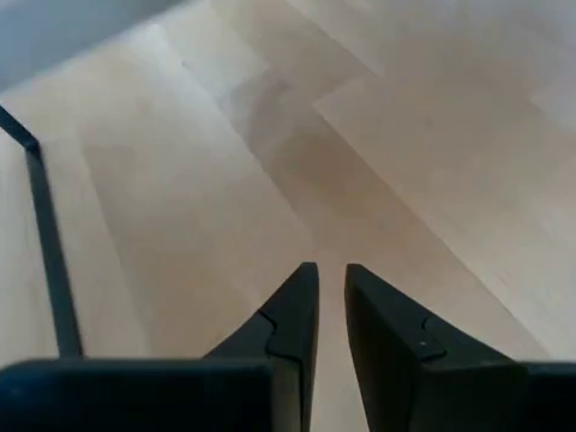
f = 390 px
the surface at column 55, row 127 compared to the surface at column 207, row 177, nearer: The surface at column 207, row 177.
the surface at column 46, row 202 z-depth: 25 centimeters.
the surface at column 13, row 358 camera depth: 20 centimeters.
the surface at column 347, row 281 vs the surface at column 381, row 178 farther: The surface at column 381, row 178.
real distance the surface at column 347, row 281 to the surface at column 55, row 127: 27 centimeters.
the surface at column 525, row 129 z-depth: 20 centimeters.
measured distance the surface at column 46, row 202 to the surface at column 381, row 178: 21 centimeters.
